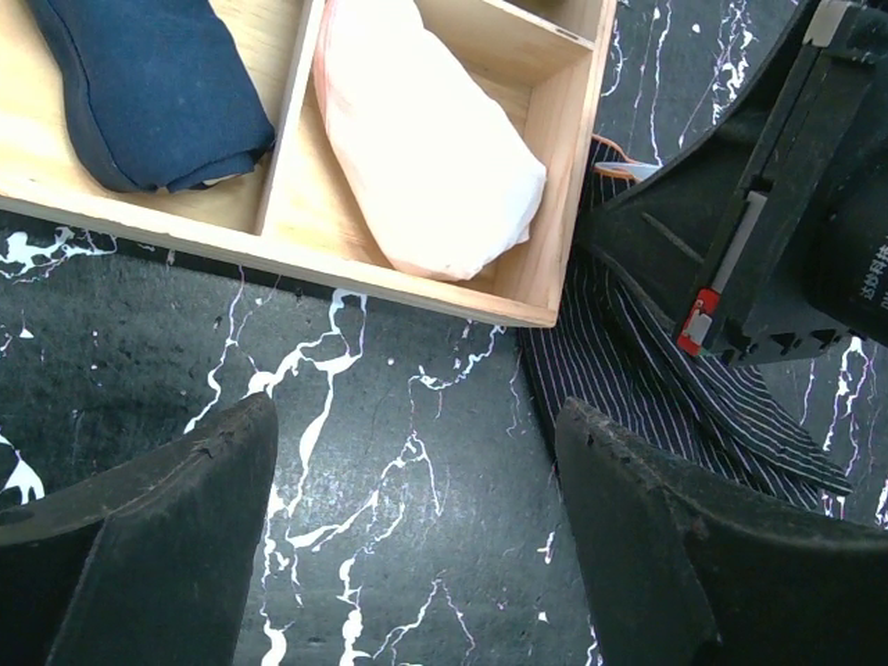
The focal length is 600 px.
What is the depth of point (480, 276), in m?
0.267
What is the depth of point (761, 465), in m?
0.321
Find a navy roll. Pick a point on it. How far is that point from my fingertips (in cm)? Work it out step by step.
Where the fingertips would meet: at (413, 410), depth ≈ 14.9 cm
Navy roll: at (151, 83), depth ≈ 18.6 cm
Ahead = object depth - fingertip depth = 18.6 - 14.9 = 3.7 cm
Right of the fingertips ≈ -8.2 cm
Down from the fingertips ≈ -9.7 cm
Distance = √(ahead² + right² + down²) = √(3.7² + (-8.2)² + (-9.7)²) = 13.2 cm
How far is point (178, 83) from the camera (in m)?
0.188
